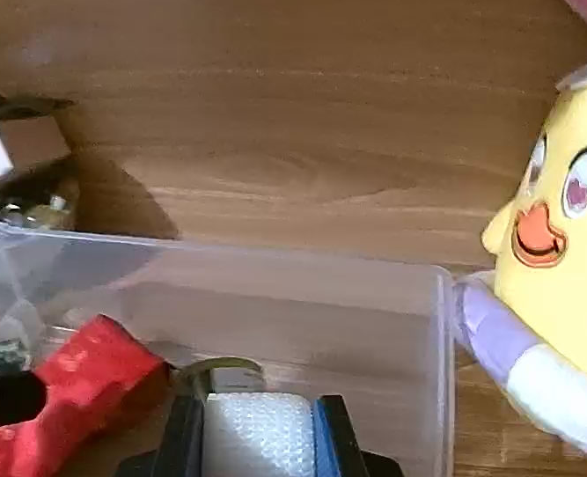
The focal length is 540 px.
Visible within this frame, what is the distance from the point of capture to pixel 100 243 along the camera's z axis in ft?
0.891

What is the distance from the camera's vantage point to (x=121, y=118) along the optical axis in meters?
0.358

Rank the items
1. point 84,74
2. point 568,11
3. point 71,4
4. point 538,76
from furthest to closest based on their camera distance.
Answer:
point 84,74, point 71,4, point 538,76, point 568,11

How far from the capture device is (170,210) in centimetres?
38.9

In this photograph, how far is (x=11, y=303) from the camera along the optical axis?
1.005ft

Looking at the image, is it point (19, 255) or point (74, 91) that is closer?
point (19, 255)

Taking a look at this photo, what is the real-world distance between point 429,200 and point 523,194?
0.323 ft

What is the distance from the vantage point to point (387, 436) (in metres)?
0.256

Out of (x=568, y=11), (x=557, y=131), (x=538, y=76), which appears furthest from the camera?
(x=538, y=76)

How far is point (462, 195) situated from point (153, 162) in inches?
8.29

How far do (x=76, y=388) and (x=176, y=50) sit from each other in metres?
0.211

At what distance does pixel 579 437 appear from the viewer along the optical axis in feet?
0.563

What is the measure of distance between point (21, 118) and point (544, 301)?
0.332 m

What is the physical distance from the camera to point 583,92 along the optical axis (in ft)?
0.676

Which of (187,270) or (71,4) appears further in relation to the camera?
(71,4)

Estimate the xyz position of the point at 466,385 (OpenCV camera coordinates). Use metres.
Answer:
(0.096, 0.079, 0.281)

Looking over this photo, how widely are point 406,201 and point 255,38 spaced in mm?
140

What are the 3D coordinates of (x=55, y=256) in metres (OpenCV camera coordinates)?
(-0.134, 0.009, 0.285)

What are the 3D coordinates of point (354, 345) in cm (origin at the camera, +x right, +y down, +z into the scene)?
(3.2, 5.5, 27.9)

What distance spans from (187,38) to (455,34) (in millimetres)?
160

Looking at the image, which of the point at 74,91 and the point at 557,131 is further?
the point at 74,91

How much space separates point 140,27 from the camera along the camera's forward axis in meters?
0.320

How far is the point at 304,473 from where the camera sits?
0.105 m
